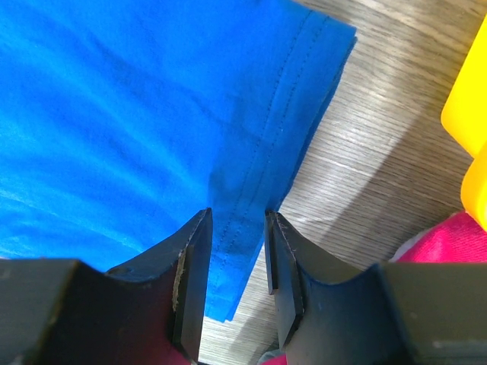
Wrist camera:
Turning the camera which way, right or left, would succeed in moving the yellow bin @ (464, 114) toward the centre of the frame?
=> right
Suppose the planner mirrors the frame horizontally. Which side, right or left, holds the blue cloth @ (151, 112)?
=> right
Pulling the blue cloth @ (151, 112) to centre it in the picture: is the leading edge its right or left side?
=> right
